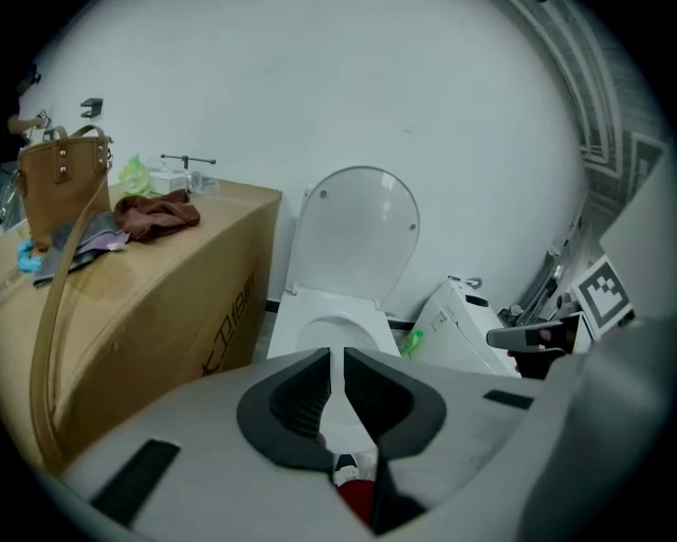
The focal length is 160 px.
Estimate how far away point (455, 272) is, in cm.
87.0
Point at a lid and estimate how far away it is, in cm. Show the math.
Position in the image: (355, 237)
Endpoints: (346, 295), (368, 167)
Span in pixels = √((368 − 346)² + (295 − 167)²) = 130 px
True span ≈ 38.4 cm
Distance from the camera = focal length × true span ÷ span in pixels = 160 × 38.4 ÷ 130 = 47.3 cm
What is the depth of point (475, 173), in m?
0.56
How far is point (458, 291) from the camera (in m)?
0.72
